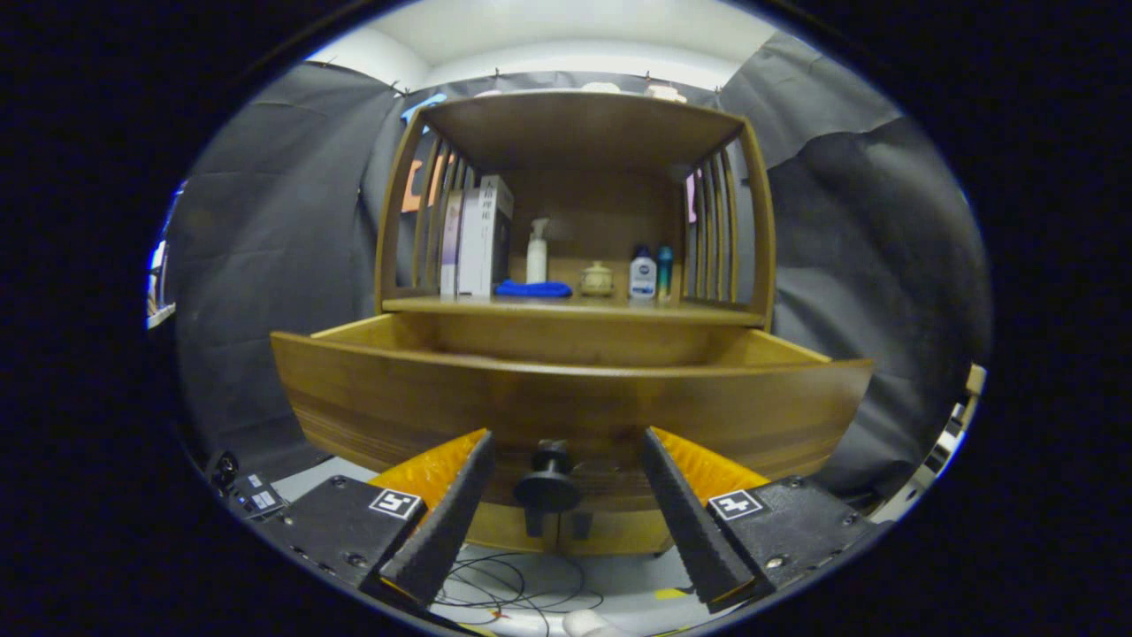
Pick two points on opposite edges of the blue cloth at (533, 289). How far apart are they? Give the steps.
Real span ≈ 14.4 cm
Edge pixels: (496, 288), (572, 292)
Span in the image = √((572 − 496)² + (292 − 288)²) = 76 px
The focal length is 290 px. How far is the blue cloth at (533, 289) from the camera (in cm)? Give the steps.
Depth = focal length × real span / span in the image = 290 × 14.4 / 76 = 54.9 cm
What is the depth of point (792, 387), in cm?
13.8
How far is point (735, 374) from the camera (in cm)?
13.7
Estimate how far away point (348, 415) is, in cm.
15.0
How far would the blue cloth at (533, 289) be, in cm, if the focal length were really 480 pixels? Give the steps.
Depth = focal length × real span / span in the image = 480 × 14.4 / 76 = 90.9 cm
